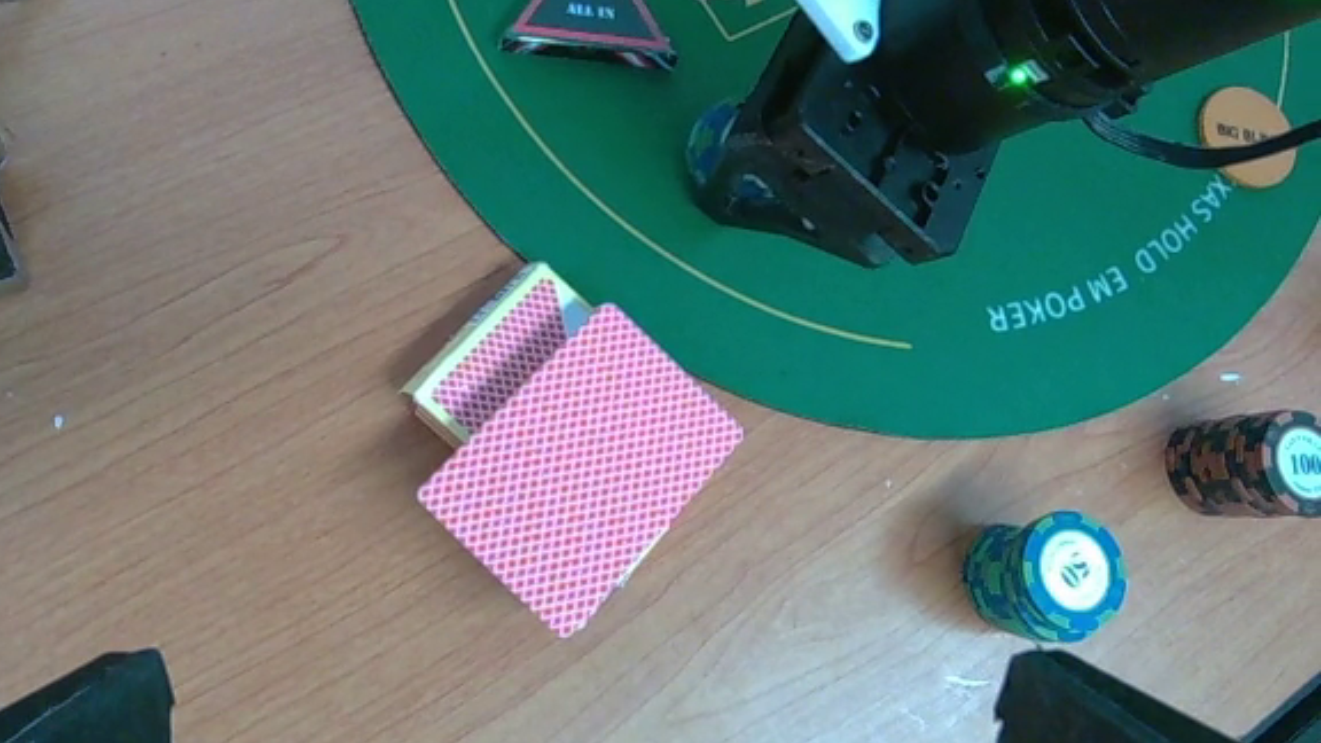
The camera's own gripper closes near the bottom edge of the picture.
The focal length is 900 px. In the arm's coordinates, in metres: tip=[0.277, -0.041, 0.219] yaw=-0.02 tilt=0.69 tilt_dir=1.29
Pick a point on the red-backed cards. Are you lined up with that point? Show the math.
Red-backed cards: at (579, 462)
Spot straight below the gripper: (453, 631)
Gap right in the picture ≈ 0.035 m
Gap up in the picture ≈ 0.053 m
Picture right, in the arm's axes = (cos(yaw), sin(yaw)) = (cos(-0.02), sin(-0.02)) = (1.000, -0.020)
Picture up, in the arm's axes = (-sin(yaw), cos(yaw)) = (0.020, 1.000)
Move = gap right × picture right + gap up × picture up = 0.035 × (1.000, -0.020) + 0.053 × (0.020, 1.000) = (0.036, 0.052) m
New position = tip + move = (0.277, -0.041) + (0.036, 0.052) = (0.313, 0.011) m
Length of the move = √(0.036² + 0.052²) = 0.063 m
Lined up (within 0.02 m)? 0.063 ≥ 0.02, so no
